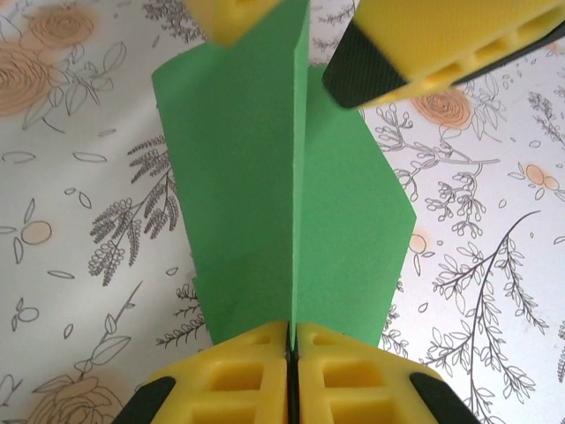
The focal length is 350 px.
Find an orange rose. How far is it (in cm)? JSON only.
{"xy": [81, 402], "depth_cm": 10.1}
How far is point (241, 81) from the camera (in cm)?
15.2
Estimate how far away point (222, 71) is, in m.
0.156
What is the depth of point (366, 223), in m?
0.149
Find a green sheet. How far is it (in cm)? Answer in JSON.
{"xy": [281, 252], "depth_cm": 12.6}
